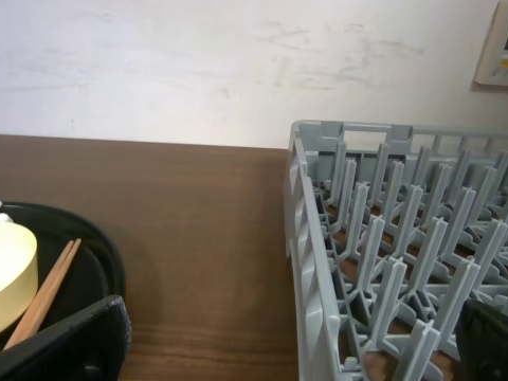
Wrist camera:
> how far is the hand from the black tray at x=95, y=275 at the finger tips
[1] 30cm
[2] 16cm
1
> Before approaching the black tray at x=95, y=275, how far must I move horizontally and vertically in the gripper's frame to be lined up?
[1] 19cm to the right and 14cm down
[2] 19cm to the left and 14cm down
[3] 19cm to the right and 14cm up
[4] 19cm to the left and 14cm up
2
